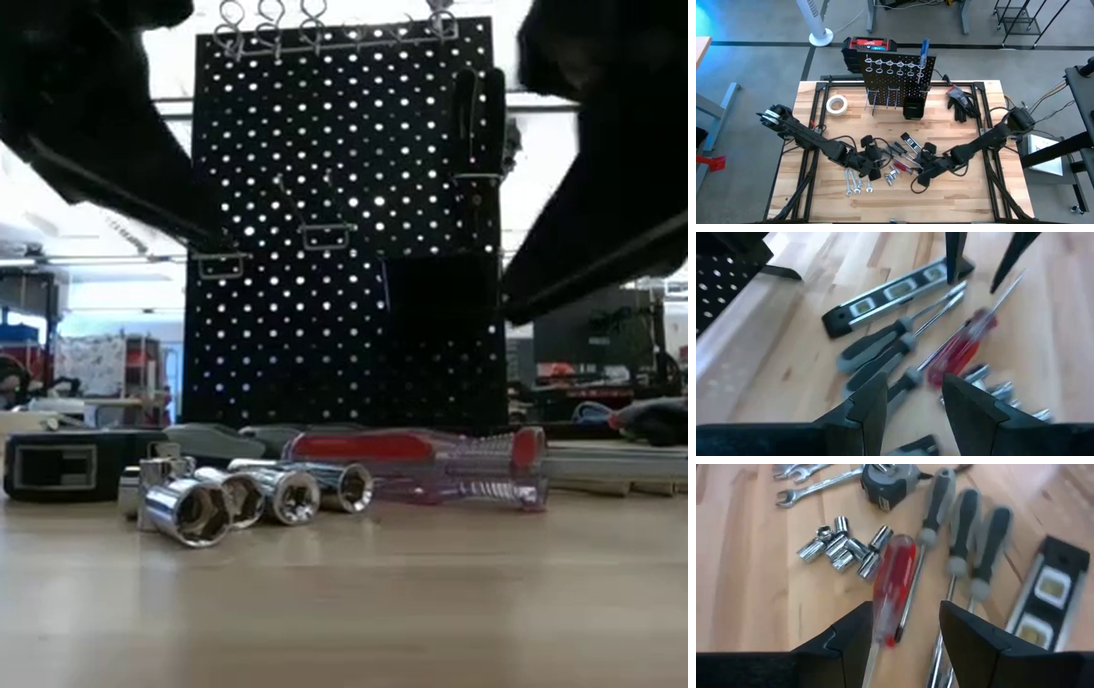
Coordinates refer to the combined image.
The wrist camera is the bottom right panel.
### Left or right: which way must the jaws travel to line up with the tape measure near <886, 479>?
Confirmed: left.

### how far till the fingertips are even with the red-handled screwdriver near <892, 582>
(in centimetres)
Estimated 6.4 centimetres.

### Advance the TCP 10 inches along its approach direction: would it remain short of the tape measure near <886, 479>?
no

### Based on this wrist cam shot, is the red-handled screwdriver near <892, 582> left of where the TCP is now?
yes

